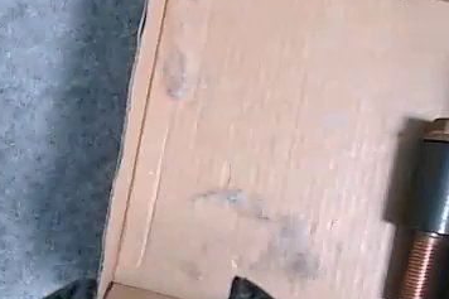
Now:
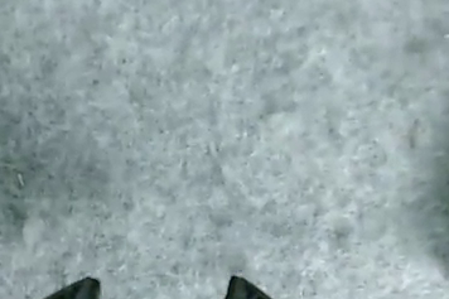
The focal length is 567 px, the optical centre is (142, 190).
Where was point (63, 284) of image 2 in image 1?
out of view
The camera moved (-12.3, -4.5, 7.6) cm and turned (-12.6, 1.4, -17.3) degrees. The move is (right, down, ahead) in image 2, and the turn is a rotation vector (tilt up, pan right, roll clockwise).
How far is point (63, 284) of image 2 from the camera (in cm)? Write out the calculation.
In image 1: out of view, so can't triangulate
Depth ≈ 17.5 cm
